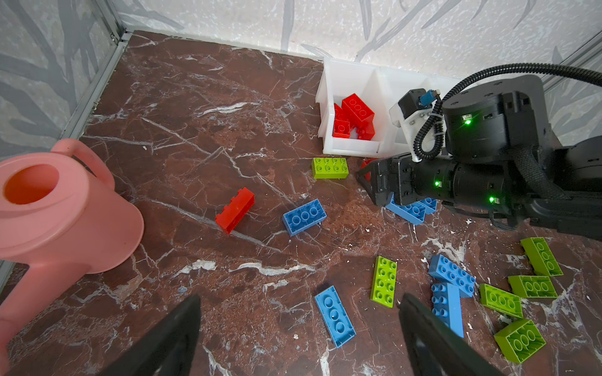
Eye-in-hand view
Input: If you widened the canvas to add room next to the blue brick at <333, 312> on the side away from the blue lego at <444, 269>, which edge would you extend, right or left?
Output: left
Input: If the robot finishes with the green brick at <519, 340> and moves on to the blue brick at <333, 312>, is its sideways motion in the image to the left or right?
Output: left
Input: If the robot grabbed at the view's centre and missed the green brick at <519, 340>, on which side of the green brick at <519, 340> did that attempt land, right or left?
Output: left
